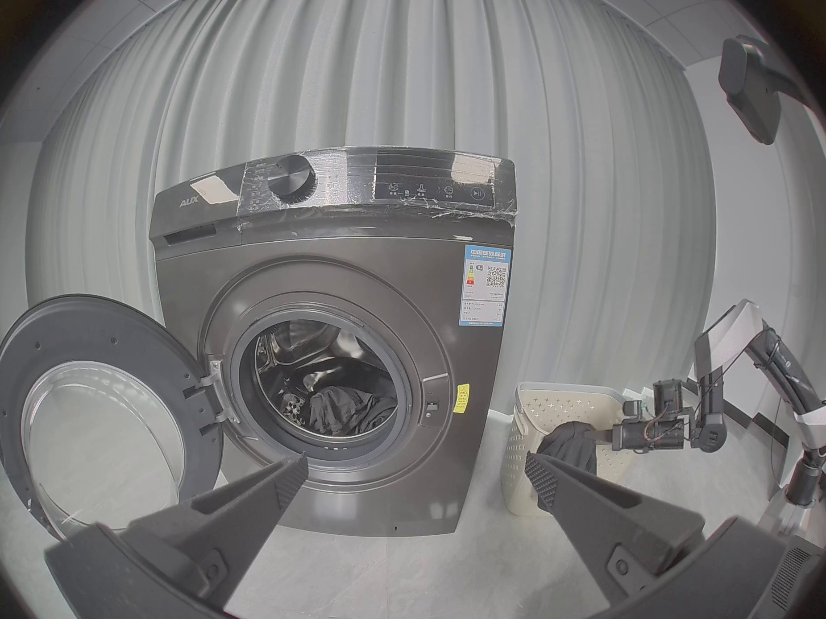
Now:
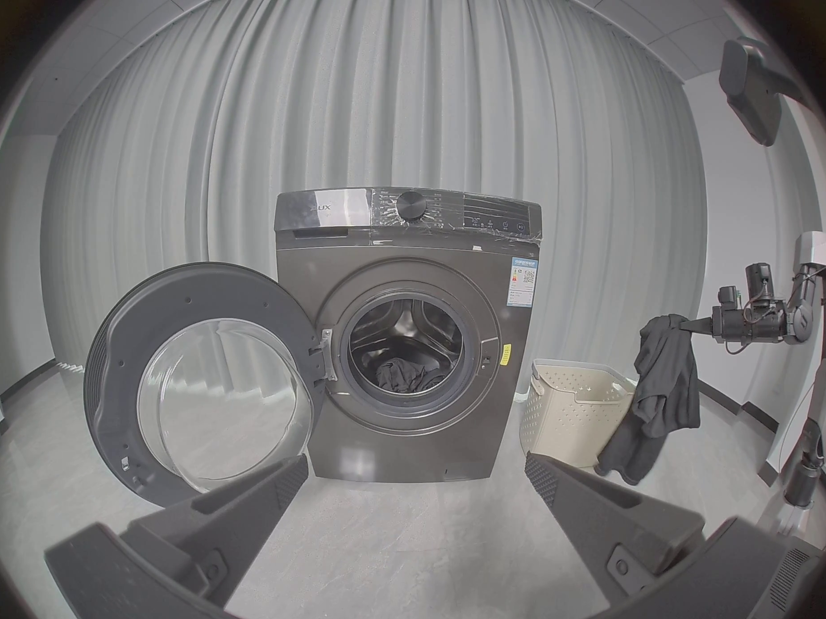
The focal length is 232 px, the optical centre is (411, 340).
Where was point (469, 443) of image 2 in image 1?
[420, 501]
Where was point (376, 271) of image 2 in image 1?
[257, 281]
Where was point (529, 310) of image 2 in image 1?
[498, 328]
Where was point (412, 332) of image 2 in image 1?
[358, 352]
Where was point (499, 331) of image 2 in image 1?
[448, 361]
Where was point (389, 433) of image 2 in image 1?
[313, 487]
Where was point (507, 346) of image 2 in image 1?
[464, 383]
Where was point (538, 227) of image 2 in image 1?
[509, 193]
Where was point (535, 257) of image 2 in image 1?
[507, 245]
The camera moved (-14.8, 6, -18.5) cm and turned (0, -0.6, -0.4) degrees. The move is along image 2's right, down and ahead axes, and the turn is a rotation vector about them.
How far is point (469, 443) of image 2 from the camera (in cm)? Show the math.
Match in image 1: (420, 501)
Lens distortion: too large to triangulate
Depth ≈ 64.4 cm
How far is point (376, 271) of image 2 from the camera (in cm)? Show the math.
Match in image 1: (257, 281)
Lens distortion: too large to triangulate
Depth ≈ 48.7 cm
